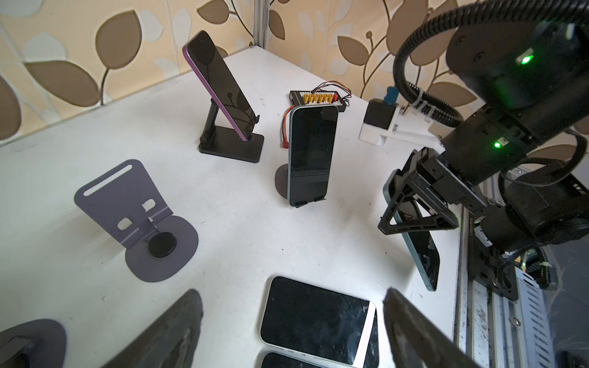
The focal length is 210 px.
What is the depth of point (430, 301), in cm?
29.9
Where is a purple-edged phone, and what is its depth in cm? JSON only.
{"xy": [207, 64], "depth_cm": 28.6}
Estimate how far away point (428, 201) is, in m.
0.20
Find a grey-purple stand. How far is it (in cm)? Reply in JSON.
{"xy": [158, 239], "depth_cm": 27.9}
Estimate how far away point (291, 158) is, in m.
0.29
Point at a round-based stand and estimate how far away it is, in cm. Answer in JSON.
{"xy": [156, 258], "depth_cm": 26.8}
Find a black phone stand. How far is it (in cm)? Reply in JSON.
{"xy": [221, 142], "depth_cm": 40.1}
